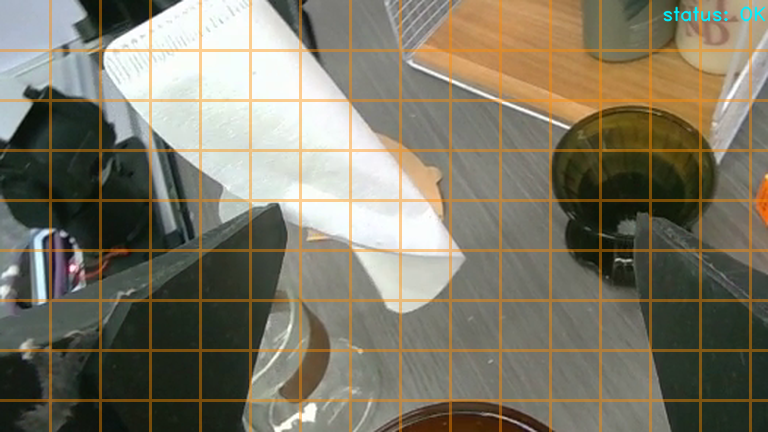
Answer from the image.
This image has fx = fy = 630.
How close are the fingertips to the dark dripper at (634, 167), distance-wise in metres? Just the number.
0.334

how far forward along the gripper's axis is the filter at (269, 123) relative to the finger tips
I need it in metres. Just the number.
0.013

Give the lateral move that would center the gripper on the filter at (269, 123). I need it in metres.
0.041 to the left

